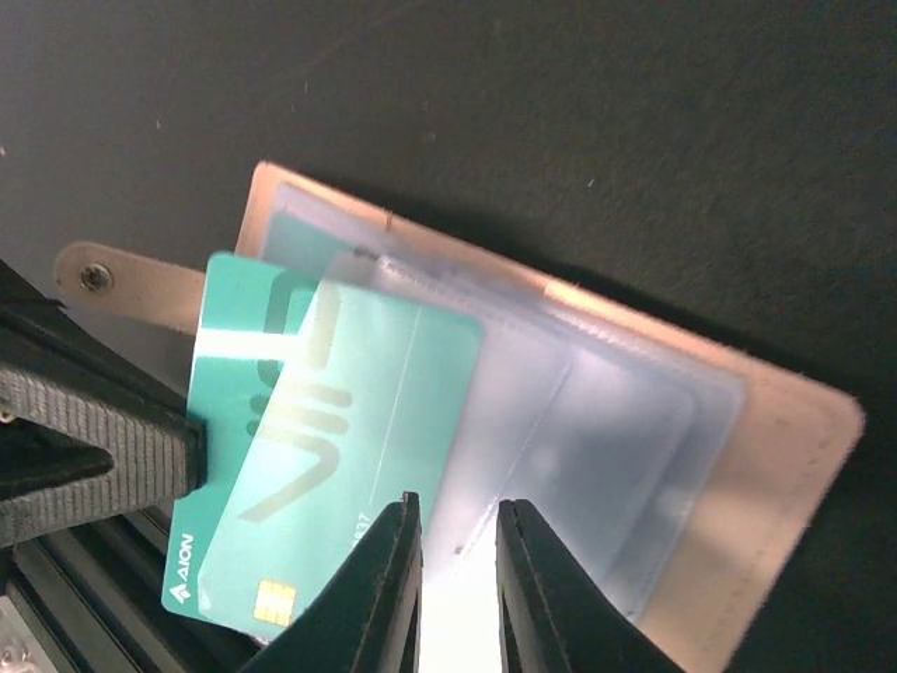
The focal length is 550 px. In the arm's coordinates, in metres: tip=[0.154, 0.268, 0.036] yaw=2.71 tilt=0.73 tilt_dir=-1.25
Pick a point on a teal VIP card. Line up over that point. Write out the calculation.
Teal VIP card: pixel (328, 386)
Going straight down, the gripper lands at: (529, 496)
Error right in the picture ≈ -0.028 m
Error up in the picture ≈ 0.025 m
Picture right, in the arm's axes = (cos(yaw), sin(yaw)) = (cos(2.71), sin(2.71)) = (-0.908, 0.418)
Picture up, in the arm's axes = (-sin(yaw), cos(yaw)) = (-0.418, -0.908)
Move = error right · picture right + error up · picture up = -0.028 · (-0.908, 0.418) + 0.025 · (-0.418, -0.908) = (0.015, -0.034) m
Goal = tip + move = (0.154, 0.268) + (0.015, -0.034) = (0.169, 0.234) m
Length of the move = √(0.015² + (-0.034)²) = 0.037 m
Lined up to begin with (within 0.02 m)? 0.037 ≥ 0.02, so no
